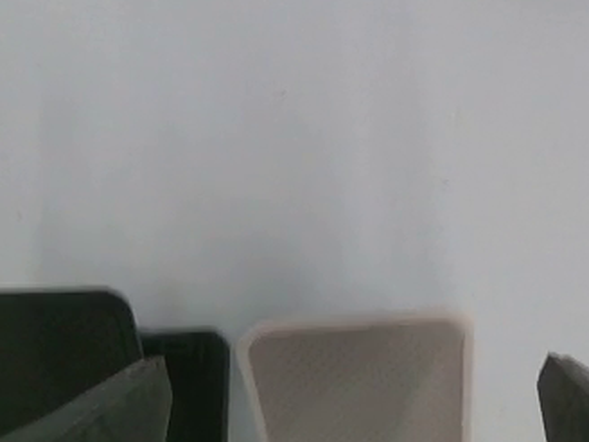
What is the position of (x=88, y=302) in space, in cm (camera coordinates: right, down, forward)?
(-5.7, 2.3, 20.2)

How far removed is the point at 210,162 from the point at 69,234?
0.256ft

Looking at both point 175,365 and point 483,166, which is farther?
point 483,166

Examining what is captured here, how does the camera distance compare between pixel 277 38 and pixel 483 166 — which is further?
pixel 277 38

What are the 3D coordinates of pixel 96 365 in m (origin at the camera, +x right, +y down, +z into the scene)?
(-0.058, 0.043, 0.211)

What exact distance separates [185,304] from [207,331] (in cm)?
1.8

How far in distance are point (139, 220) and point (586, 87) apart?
0.237 meters

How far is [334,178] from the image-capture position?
0.353 metres

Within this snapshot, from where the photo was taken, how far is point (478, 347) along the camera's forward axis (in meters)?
0.309

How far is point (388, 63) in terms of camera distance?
14.81 inches

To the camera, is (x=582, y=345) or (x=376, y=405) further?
(x=582, y=345)

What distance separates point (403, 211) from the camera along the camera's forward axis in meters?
0.341

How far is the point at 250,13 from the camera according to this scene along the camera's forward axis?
1.312 feet

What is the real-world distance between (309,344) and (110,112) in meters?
0.229

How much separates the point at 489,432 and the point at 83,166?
240mm

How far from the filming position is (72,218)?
0.362 m

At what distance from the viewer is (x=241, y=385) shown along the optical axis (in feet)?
1.036

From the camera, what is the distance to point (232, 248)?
0.344 metres

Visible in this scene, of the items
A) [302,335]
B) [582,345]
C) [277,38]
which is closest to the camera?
[302,335]

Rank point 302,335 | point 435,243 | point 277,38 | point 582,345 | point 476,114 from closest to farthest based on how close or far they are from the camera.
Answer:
point 302,335 < point 582,345 < point 435,243 < point 476,114 < point 277,38

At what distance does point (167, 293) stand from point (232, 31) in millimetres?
151

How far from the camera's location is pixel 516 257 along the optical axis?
12.75 inches

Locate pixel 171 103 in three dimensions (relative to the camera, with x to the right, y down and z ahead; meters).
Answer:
(-0.063, -0.061, 0.383)
